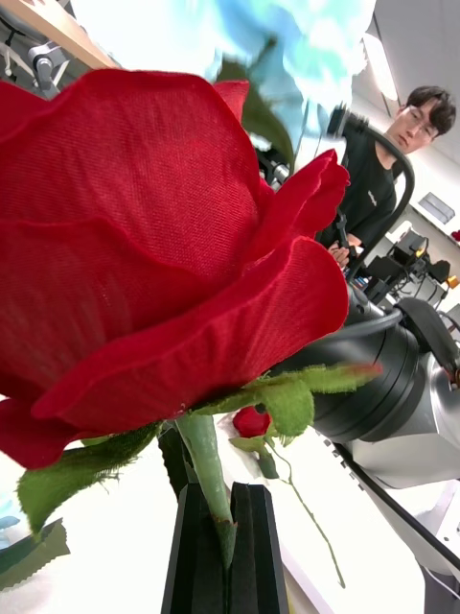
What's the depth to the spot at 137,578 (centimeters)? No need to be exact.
39 cm
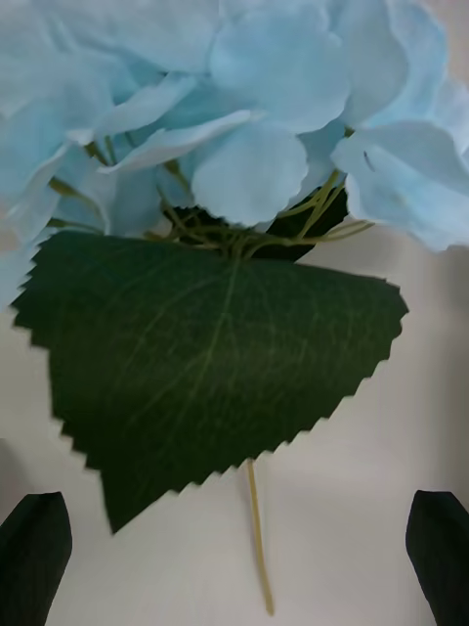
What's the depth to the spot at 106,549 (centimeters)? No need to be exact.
21 cm
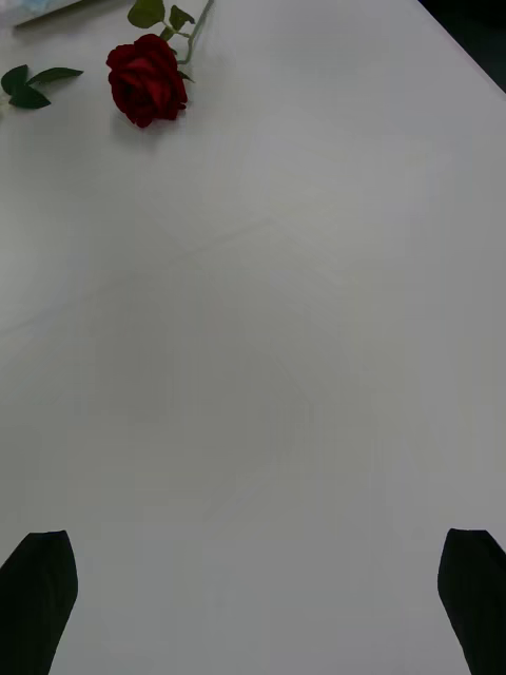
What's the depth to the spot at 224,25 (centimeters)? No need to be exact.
56 cm
